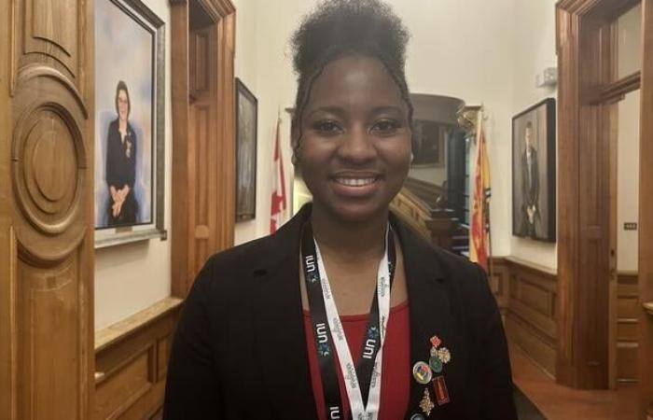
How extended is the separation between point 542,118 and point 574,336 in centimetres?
194

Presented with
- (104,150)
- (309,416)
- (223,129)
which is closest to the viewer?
(309,416)

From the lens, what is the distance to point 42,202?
1.61 meters

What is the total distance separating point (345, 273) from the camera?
44.8 inches

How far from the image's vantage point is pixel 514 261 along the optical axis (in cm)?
623

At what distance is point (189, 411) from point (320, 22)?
74 cm

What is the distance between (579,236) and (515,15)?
277 cm

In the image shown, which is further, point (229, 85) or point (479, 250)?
point (479, 250)

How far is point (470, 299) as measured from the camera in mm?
1129

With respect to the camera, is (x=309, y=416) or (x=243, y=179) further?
(x=243, y=179)

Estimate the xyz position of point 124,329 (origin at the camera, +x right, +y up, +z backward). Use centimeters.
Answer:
(-90, -53, -269)

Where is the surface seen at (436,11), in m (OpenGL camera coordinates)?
(1.21, 2.18, -6.62)

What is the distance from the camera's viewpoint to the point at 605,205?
4.97 m

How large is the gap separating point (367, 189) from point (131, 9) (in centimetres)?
215

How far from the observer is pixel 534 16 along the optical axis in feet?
19.2

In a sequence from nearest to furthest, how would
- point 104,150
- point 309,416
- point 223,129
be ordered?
point 309,416, point 104,150, point 223,129

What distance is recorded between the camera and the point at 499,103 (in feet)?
21.4

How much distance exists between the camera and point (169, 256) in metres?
3.58

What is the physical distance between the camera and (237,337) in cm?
104

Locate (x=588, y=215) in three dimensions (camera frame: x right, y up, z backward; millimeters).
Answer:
(2168, -43, -4980)

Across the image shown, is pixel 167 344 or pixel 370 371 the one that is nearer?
pixel 370 371

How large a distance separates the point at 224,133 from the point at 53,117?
9.69ft

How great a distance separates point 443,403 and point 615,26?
190 inches
